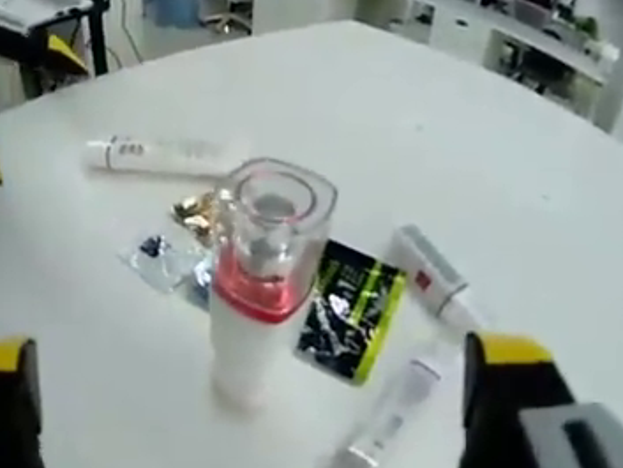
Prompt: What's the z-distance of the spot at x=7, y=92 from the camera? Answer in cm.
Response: Approximately 121.5 centimetres.

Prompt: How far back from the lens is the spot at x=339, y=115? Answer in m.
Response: Approximately 0.535 metres.

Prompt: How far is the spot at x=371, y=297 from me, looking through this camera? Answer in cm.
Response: Approximately 30.5 centimetres.

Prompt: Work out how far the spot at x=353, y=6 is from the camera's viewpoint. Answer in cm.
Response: Approximately 251.5 centimetres.

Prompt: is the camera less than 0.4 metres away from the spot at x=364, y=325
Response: Yes.

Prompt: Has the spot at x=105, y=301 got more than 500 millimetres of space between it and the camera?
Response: No.

